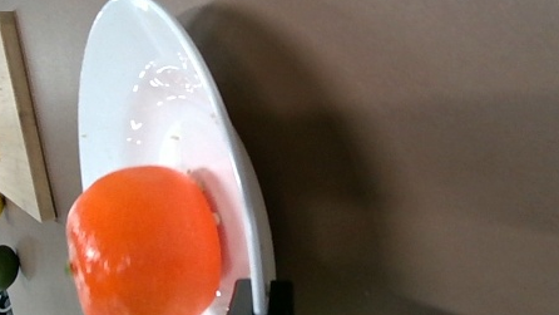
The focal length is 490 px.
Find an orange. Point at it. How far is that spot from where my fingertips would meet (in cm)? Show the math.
Where the fingertips would meet: pixel (268, 310), depth: about 16.4 cm
Orange: pixel (142, 235), depth: about 19.0 cm
Forward = object depth - fingertip depth = 19.0 - 16.4 = 2.6 cm
Right of the fingertips: about -5.1 cm
Down from the fingertips: about -2.0 cm
Straight-line distance = sqrt(forward^2 + right^2 + down^2) = sqrt(2.6^2 + (-5.1)^2 + (-2.0)^2) = 6.1 cm
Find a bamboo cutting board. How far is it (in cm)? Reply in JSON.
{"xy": [19, 168], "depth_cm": 59.3}
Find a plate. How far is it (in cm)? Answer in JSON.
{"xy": [151, 107], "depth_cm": 24.4}
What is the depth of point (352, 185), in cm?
16.8
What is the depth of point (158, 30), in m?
0.20
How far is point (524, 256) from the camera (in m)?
0.12
